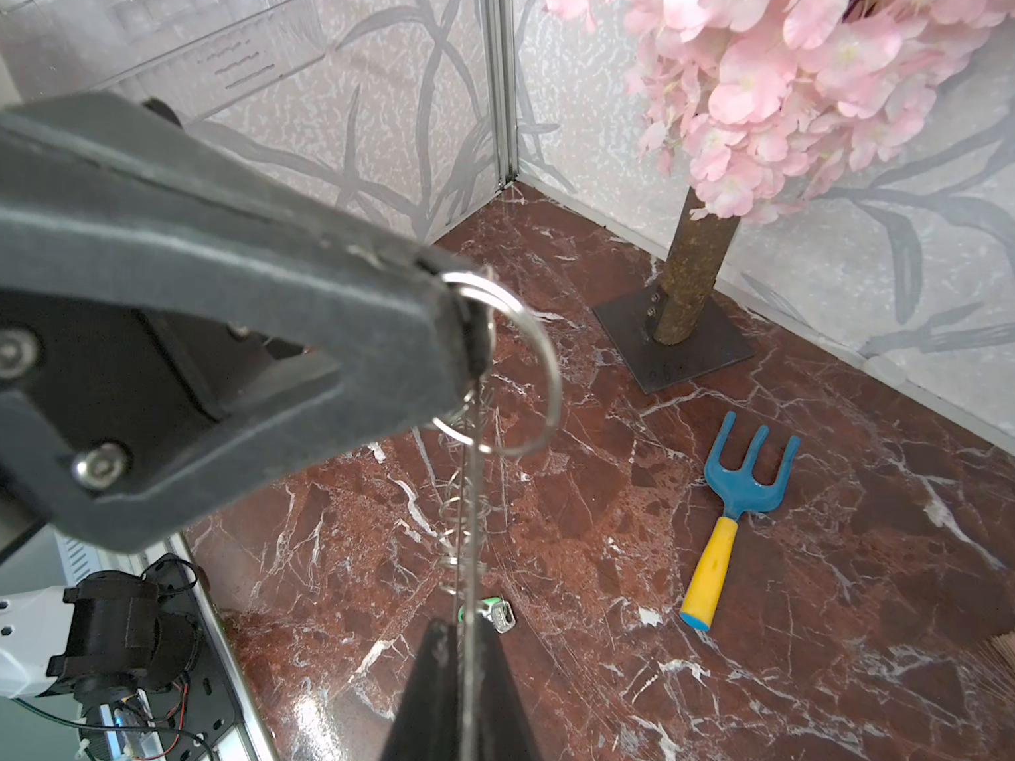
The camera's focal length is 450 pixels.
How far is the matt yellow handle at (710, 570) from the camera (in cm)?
40.3
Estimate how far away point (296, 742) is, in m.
0.418
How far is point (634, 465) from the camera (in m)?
0.500
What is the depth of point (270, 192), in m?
0.060
